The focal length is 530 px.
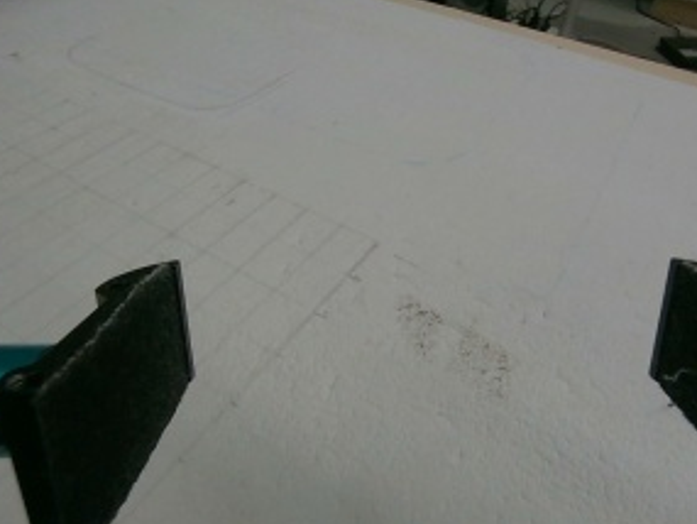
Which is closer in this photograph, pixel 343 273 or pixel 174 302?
pixel 174 302

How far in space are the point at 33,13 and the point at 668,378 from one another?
48.1cm

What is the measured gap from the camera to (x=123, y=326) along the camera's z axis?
0.076 meters

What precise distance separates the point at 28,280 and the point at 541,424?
203mm

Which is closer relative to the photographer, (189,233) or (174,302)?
(174,302)

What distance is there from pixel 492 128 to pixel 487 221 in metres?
0.085

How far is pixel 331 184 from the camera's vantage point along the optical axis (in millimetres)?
266

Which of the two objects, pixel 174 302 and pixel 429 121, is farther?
pixel 429 121

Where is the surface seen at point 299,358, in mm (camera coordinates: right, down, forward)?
(-17, 35, 193)

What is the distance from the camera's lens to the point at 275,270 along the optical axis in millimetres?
223

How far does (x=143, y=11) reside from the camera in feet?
1.374

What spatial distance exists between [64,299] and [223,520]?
0.363ft

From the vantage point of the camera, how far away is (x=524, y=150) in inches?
11.53

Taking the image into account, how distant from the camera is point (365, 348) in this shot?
0.196m

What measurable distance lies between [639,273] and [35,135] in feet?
1.022

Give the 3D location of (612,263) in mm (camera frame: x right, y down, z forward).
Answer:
(118, 1, 232)

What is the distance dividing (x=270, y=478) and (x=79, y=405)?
0.108m

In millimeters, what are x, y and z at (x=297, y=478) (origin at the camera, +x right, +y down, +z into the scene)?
(-15, 66, 161)

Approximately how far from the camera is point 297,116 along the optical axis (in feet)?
1.023

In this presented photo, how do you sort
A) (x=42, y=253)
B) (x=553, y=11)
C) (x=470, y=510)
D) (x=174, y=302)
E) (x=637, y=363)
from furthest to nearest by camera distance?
(x=553, y=11)
(x=42, y=253)
(x=637, y=363)
(x=470, y=510)
(x=174, y=302)

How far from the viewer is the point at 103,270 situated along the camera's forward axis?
220 mm

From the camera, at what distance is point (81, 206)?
0.248 m

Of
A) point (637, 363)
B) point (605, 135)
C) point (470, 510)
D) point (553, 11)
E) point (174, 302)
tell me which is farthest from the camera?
point (553, 11)
